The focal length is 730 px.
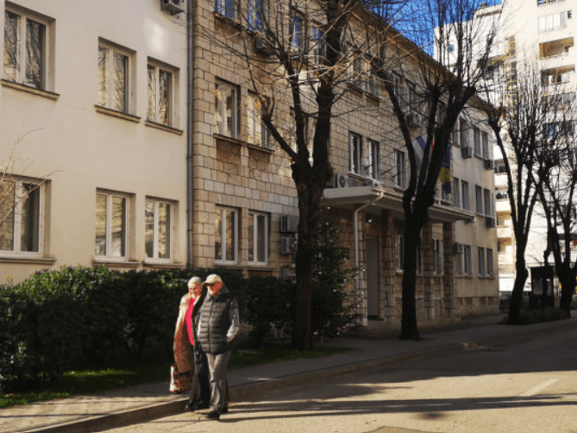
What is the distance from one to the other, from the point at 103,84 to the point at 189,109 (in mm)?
2460

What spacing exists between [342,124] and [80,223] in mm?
11045

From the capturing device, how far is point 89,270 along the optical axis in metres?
11.6

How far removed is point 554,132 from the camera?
28.0 m

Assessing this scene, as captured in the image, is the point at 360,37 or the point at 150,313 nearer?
the point at 150,313

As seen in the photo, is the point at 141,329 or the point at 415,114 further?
the point at 415,114

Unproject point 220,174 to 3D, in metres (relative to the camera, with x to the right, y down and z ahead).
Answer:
(-1.67, -1.03, 17.94)

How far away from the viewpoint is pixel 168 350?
42.9ft

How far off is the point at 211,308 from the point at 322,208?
12.4 m

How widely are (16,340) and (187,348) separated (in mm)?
2197

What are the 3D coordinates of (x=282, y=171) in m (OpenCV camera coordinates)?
(-0.17, -1.28, 20.51)

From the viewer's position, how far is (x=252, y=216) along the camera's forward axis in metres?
19.3

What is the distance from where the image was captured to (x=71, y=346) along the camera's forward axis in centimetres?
973

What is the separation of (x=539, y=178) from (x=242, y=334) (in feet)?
55.9

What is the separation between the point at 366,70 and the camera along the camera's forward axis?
52.9 ft

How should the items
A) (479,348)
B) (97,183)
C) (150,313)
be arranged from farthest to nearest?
(479,348)
(97,183)
(150,313)

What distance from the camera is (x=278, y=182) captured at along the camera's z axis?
20291 millimetres

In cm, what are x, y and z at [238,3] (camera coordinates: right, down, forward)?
(-98, -420, 1433)

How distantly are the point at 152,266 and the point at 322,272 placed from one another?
187 inches

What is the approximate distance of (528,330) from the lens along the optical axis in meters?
23.8

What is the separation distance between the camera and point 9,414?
27.6 ft

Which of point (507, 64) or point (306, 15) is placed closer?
point (306, 15)

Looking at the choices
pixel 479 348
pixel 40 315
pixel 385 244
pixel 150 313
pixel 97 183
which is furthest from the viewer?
pixel 385 244
